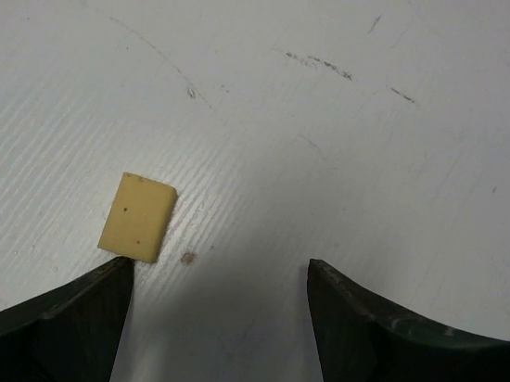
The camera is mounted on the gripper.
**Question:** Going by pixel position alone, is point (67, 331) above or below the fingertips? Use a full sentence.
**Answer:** Point (67, 331) appears below the fingertips in the photo.

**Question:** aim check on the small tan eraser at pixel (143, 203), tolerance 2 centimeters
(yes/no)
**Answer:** no

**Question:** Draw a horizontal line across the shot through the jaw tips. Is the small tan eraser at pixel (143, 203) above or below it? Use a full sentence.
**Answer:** The small tan eraser at pixel (143, 203) appears above the jaw tips in the shot.

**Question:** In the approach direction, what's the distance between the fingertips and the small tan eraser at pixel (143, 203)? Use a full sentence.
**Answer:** Along the gripper's pointing direction, the small tan eraser at pixel (143, 203) lies ahead of the fingertips by 17 millimeters.

